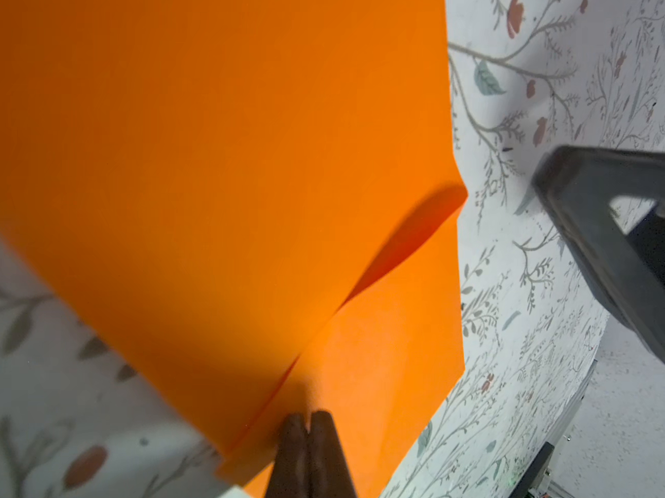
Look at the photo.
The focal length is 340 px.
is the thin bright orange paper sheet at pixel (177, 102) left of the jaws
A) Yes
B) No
A)
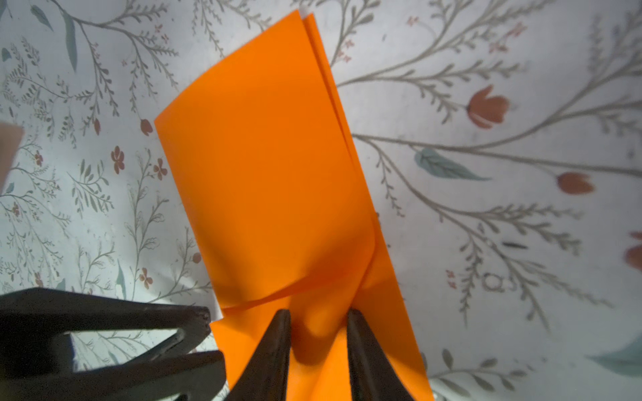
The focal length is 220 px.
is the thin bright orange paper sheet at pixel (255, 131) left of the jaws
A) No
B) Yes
B)
